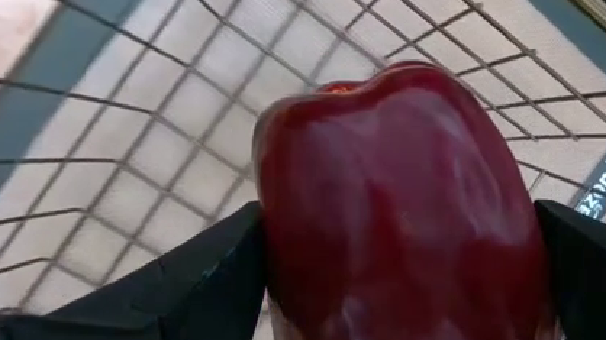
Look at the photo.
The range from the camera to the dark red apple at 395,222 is 82 mm.
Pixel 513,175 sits 88 mm from the camera.
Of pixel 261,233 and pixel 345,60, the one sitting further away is pixel 345,60.
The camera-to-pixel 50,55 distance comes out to 225 mm.
